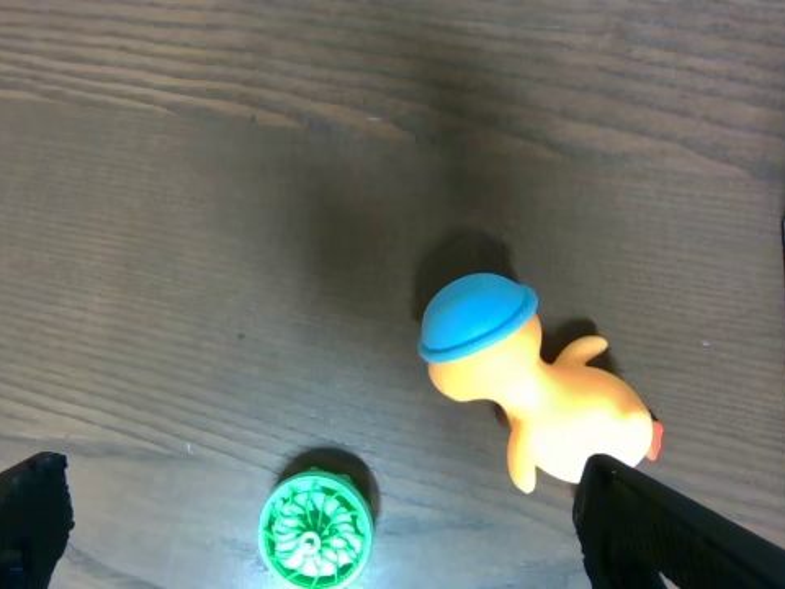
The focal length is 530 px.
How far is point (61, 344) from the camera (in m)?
0.288
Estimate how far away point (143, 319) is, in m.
0.284
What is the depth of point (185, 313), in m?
0.281
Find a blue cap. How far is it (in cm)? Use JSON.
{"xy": [483, 308], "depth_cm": 21.3}
